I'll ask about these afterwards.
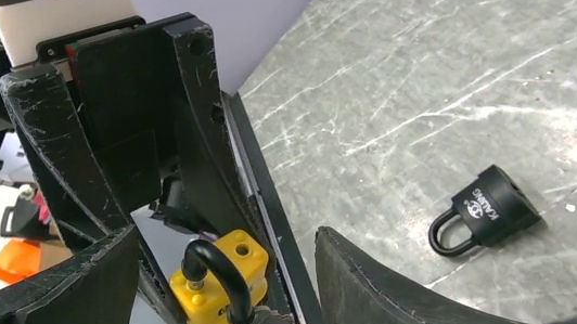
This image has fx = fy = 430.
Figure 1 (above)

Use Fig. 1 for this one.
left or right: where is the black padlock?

Right

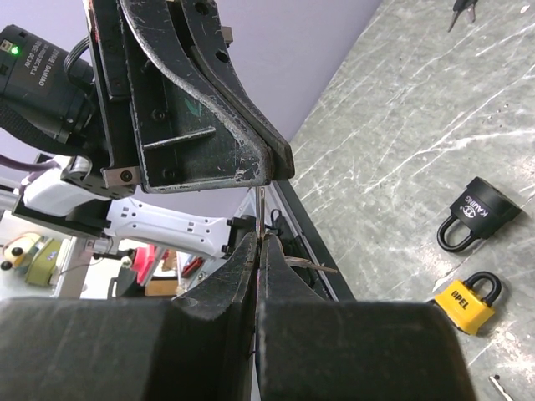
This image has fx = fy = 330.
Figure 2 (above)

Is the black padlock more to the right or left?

Right

